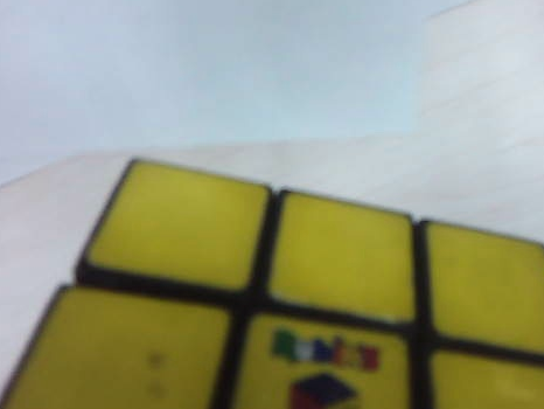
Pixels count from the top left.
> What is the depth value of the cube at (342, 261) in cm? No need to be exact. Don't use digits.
Six centimetres
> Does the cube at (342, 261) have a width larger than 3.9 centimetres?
No
